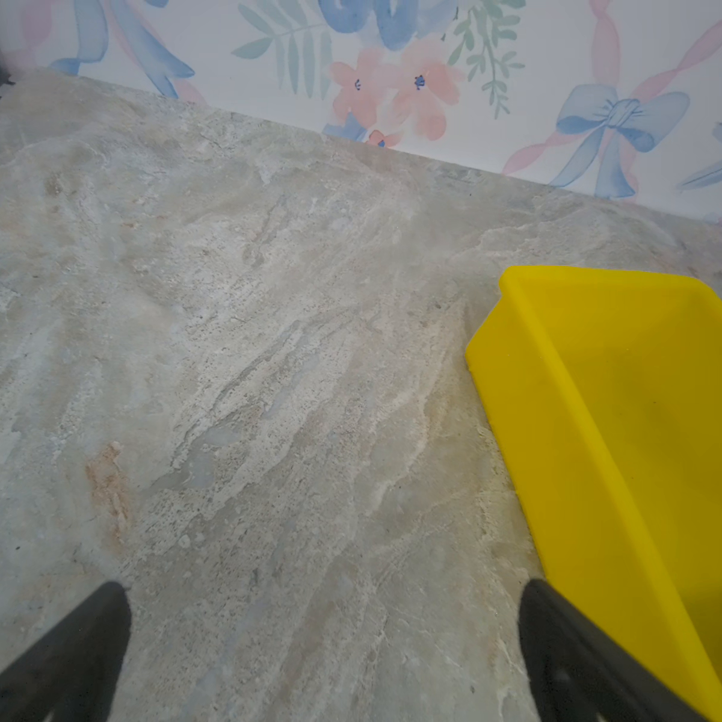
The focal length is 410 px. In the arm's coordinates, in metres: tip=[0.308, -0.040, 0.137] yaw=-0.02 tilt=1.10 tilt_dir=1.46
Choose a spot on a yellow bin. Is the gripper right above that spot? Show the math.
Yellow bin: at (721, 539)
Going straight down, the gripper lands at: (274, 644)
Gap right in the picture ≈ 0.297 m
Gap up in the picture ≈ 0.055 m
Picture right, in the arm's axes = (cos(yaw), sin(yaw)) = (cos(-0.02), sin(-0.02)) = (1.000, -0.020)
Picture up, in the arm's axes = (-sin(yaw), cos(yaw)) = (0.020, 1.000)
Move = gap right × picture right + gap up × picture up = 0.297 × (1.000, -0.020) + 0.055 × (0.020, 1.000) = (0.298, 0.049) m
Target = tip + move = (0.308, -0.040) + (0.298, 0.049) = (0.606, 0.009) m
Distance to move = √(0.298² + 0.049²) = 0.302 m
Lined up (within 0.02 m)? 0.302 ≥ 0.02, so no
